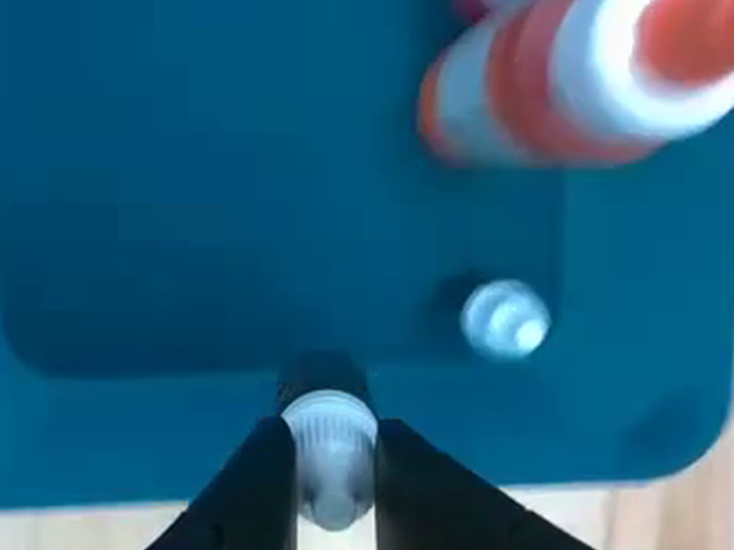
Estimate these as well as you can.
Relative to the camera, the surface at column 599, row 134 sits at a depth of 12.3 cm.
The scene depth at the surface at column 83, row 47 is 19.3 cm.
The estimated depth of the small white-capped food coloring bottle at column 324, row 453 from the camera is 9.8 cm.
The surface at column 648, row 373 sits 18.3 cm from the camera.
Measured from the camera, the loose small bottle at column 506, row 320 is 18.1 cm away.
